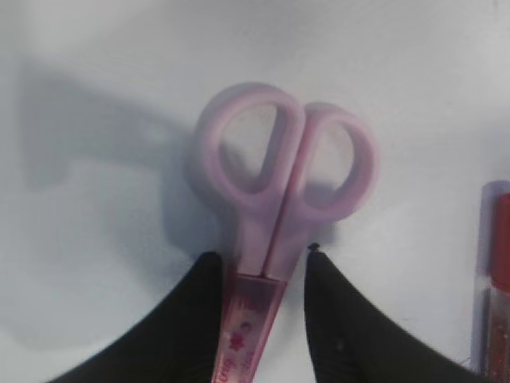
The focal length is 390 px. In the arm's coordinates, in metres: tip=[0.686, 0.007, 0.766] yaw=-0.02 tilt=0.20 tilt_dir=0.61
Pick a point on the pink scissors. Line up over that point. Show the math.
Pink scissors: pixel (278, 199)
Going straight down, the gripper lands at: (262, 282)
Error right in the image ≈ 0.004 m
Error up in the image ≈ 0.026 m
Image right, in the arm's axes = (cos(yaw), sin(yaw)) = (cos(-0.02), sin(-0.02)) = (1.000, -0.020)
Image up, in the arm's axes = (-sin(yaw), cos(yaw)) = (0.020, 1.000)
Move = error right × image right + error up × image up = 0.004 × (1.000, -0.020) + 0.026 × (0.020, 1.000) = (0.005, 0.026) m
New position = tip + move = (0.686, 0.007) + (0.005, 0.026) = (0.691, 0.033) m
Distance to move = √(0.005² + 0.026²) = 0.026 m
Lined up before the move (within 0.02 m)? 0.026 ≥ 0.02, so no
